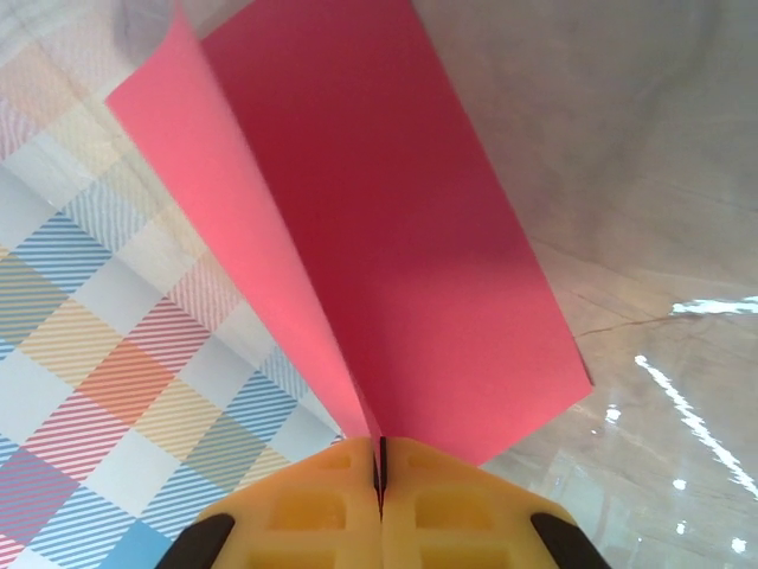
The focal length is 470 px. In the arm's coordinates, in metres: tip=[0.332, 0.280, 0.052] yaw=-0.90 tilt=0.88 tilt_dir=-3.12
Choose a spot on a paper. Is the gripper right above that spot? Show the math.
Paper: pixel (415, 269)
Going straight down, the gripper lands at: (436, 379)
Error right in the image: about -0.013 m
Error up in the image: about 0.023 m
Image right, in the arm's axes = (cos(yaw), sin(yaw)) = (cos(-0.90), sin(-0.90)) = (0.622, -0.783)
Image up, in the arm's axes = (-sin(yaw), cos(yaw)) = (0.783, 0.622)
Move = error right * image right + error up * image up = -0.013 * (0.622, -0.783) + 0.023 * (0.783, 0.622) = (0.010, 0.024) m
New position = tip + move = (0.332, 0.280) + (0.010, 0.024) = (0.342, 0.304) m
Distance to move = sqrt(0.010^2 + 0.024^2) = 0.026 m
Lined up (within 0.02 m)? 0.026 >= 0.02, so no
